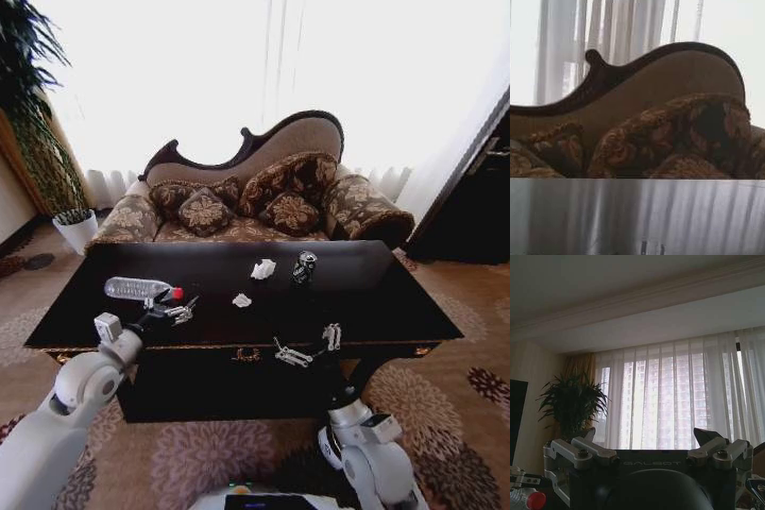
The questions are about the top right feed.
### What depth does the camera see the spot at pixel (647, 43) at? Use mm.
2400mm

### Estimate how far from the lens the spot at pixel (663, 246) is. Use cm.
35.9cm

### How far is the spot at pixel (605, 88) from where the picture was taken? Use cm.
175.8cm

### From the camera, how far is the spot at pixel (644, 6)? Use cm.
236.2cm

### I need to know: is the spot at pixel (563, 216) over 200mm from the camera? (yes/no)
yes

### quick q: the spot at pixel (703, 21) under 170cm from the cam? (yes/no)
no

